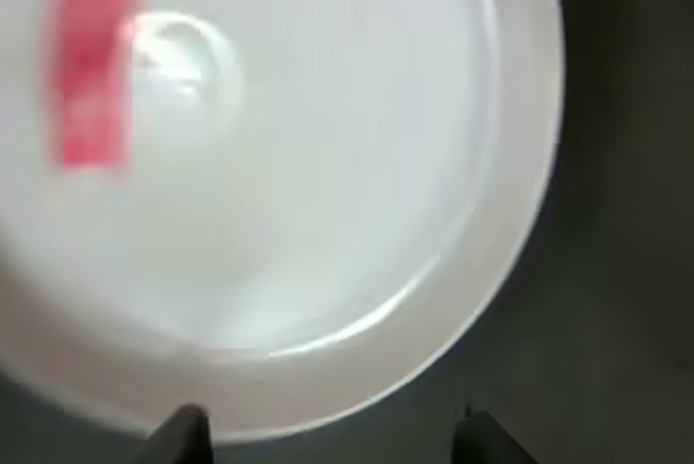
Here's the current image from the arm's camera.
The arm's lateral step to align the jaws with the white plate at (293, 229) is 1.0 cm to the left.
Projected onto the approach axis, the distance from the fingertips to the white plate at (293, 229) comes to 8.9 cm.
